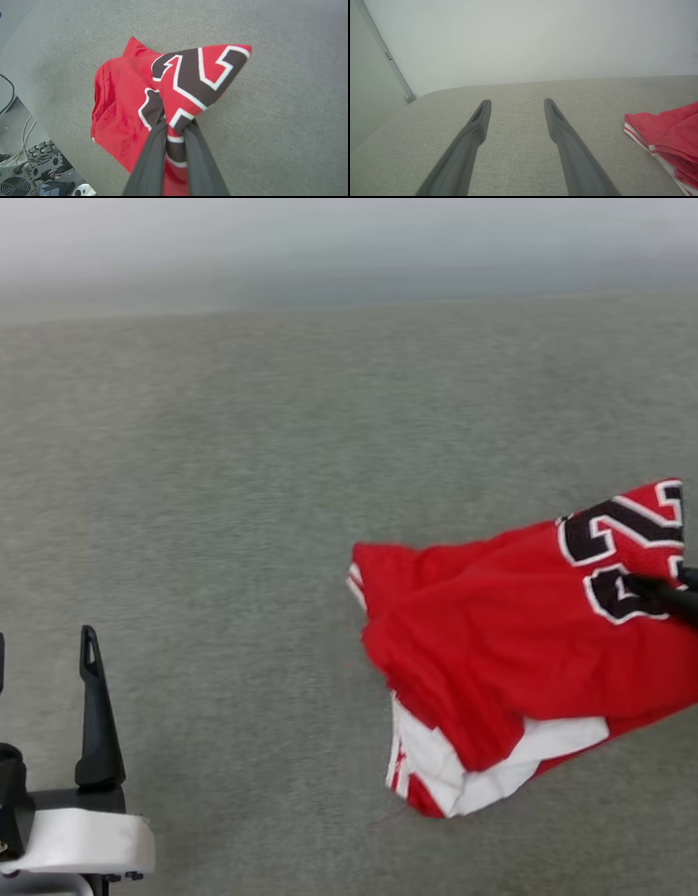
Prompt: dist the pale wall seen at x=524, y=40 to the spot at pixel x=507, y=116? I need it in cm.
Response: 37.6 cm

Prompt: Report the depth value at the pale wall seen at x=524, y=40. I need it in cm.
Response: 55.2 cm

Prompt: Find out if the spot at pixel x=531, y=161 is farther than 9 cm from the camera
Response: Yes

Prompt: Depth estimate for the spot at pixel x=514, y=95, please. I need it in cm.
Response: 37.4 cm

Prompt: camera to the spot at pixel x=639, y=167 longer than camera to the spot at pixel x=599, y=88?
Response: No

